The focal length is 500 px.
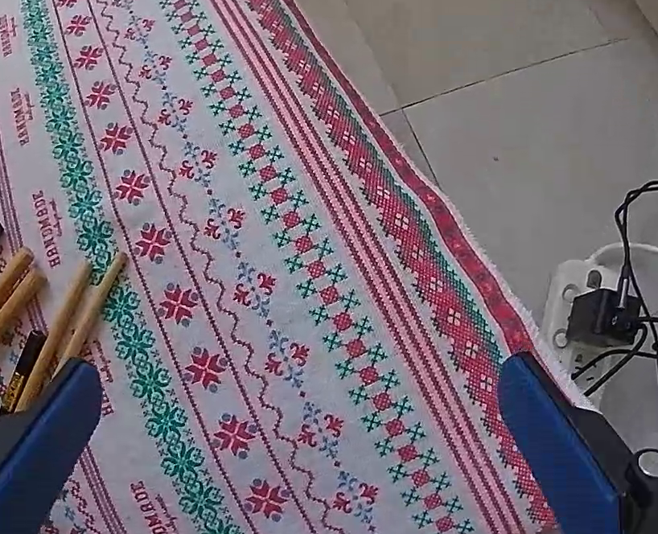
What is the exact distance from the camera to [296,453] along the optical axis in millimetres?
177

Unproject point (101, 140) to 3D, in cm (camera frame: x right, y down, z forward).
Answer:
(-10.7, -5.8, 21.0)

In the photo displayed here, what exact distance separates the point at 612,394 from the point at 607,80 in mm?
341

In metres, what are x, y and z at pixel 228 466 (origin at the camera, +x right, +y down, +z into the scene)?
(-0.037, 0.078, 0.178)

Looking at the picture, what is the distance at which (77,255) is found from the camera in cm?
20.0

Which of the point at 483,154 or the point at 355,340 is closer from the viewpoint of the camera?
the point at 355,340

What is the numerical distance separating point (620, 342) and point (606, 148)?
0.23m

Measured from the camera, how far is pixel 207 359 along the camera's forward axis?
188 mm

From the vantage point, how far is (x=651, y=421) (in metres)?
0.40

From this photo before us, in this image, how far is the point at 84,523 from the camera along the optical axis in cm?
17.6

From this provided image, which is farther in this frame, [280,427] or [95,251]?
[95,251]

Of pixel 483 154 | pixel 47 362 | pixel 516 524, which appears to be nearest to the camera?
pixel 516 524

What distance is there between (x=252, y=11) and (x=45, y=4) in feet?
0.45

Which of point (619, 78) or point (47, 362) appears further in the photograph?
point (619, 78)

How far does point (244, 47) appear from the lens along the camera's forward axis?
21.2 centimetres

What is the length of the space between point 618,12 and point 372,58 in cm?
33.9

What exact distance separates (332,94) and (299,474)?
0.539 ft

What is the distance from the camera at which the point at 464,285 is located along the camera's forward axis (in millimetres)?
199

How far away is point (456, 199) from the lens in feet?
1.51

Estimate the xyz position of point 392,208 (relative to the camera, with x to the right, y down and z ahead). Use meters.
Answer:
(0.026, -0.023, 0.199)

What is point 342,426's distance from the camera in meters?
0.18

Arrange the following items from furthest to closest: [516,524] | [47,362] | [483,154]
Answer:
[483,154], [47,362], [516,524]

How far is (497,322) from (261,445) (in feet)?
0.35
